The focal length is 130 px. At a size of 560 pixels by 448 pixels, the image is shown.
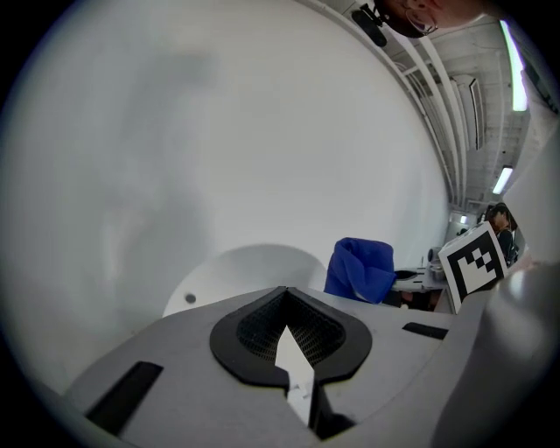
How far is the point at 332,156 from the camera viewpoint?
0.373 meters

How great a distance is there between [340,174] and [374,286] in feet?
1.146

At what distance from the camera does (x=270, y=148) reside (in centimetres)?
32.4

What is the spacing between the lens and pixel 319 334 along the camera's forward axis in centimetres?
6.5

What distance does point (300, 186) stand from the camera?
35.1cm

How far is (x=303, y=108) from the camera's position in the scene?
0.338 meters

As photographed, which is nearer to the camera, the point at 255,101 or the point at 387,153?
the point at 255,101

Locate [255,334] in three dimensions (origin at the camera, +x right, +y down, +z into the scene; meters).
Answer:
(-0.017, 0.068, 0.066)

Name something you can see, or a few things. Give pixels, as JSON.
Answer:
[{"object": "cloth", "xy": [360, 269]}]

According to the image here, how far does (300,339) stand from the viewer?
83mm

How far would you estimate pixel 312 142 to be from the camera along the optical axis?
1.164 ft

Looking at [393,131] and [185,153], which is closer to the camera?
[185,153]

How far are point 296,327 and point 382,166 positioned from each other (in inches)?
24.35

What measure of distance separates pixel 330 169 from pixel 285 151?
0.144 m

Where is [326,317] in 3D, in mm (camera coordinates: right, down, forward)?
(24, 53, 63)

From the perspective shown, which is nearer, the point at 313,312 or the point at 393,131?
the point at 313,312

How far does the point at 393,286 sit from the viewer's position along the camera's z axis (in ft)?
0.388

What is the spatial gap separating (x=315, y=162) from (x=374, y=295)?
0.352m
